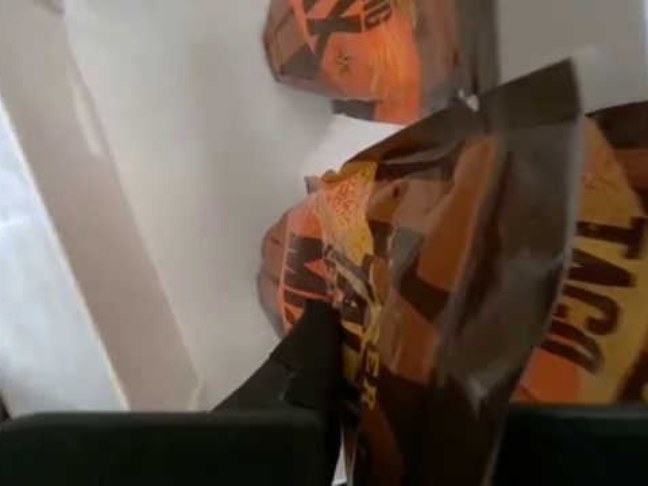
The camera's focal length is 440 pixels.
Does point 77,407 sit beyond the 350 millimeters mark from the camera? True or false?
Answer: False.
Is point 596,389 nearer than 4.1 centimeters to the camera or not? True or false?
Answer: False.
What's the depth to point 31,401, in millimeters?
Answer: Roughly 166 millimeters.
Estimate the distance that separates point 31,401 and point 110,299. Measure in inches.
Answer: Roughly 2.1 inches.
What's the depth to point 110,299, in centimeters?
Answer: Roughly 16.3 centimeters.
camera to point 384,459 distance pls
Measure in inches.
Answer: Roughly 2.7 inches.
